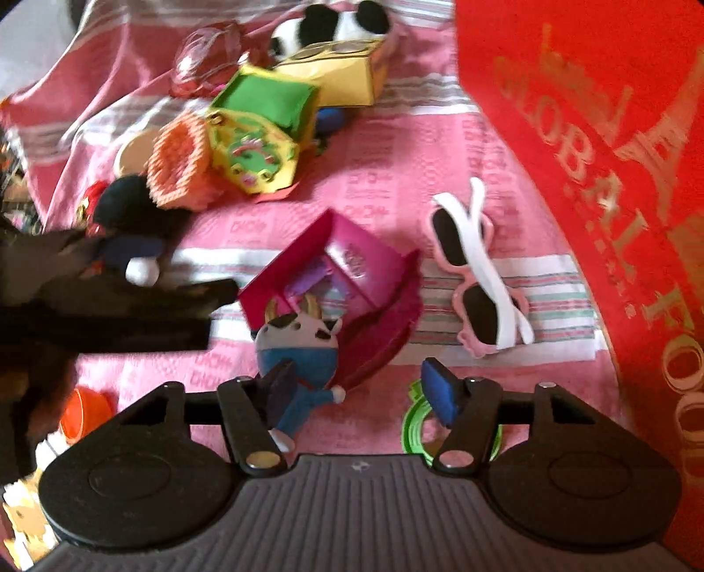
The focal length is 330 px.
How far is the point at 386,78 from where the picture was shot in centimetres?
34.0

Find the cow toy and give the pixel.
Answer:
[299,347]

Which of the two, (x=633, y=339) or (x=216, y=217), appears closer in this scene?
(x=633, y=339)

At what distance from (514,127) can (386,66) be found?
0.19m

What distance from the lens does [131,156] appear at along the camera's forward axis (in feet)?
0.96

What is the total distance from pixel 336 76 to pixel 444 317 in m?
0.24

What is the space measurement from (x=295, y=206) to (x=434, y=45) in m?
0.33

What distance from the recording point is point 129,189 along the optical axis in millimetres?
267

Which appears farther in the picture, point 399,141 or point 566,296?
point 399,141

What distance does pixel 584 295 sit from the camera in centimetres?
20.4

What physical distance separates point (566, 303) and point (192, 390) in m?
0.31

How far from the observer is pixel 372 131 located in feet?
1.03

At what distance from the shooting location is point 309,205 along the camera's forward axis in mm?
292

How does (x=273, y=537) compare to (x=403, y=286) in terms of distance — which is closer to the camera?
(x=273, y=537)

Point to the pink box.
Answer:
[352,272]

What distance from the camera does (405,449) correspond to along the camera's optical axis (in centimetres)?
19.6

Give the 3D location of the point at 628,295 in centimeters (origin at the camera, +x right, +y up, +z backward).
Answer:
(16.3, -0.4, -15.2)

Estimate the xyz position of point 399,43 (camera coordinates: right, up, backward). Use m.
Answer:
(0.055, 0.353, -0.376)

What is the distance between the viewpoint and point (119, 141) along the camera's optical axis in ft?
1.20
